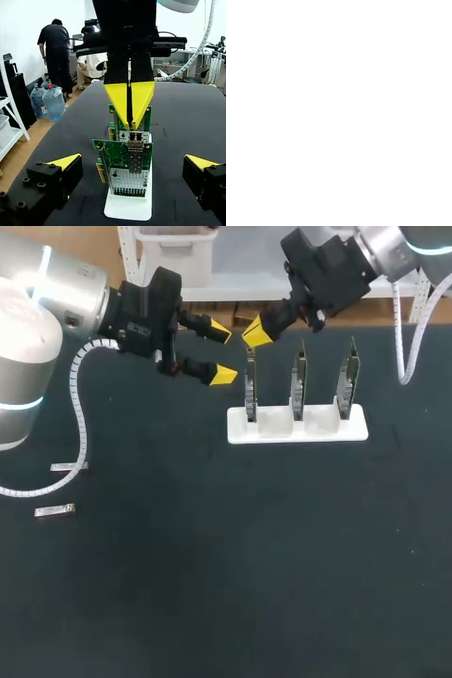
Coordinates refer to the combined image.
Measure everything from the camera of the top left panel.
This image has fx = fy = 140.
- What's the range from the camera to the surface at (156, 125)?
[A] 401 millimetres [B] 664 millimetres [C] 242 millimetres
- A
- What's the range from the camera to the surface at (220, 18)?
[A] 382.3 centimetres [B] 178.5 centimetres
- B
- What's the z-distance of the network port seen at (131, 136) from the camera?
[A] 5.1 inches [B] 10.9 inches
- A
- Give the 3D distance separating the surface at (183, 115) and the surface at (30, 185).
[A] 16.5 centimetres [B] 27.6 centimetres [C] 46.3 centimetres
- C
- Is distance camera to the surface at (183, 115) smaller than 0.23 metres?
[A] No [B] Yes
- A
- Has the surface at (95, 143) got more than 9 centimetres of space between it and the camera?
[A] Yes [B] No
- A
